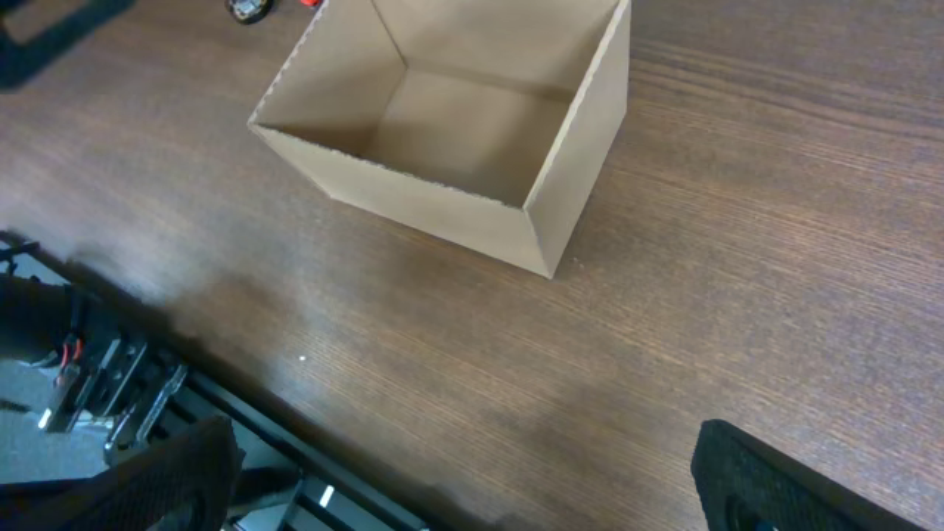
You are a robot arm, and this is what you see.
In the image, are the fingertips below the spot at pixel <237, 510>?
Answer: No.
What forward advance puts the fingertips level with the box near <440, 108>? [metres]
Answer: It's 0.330 metres.
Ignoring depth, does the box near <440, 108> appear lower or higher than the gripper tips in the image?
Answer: The box near <440, 108> is higher in the image.
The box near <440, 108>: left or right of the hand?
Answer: Left!
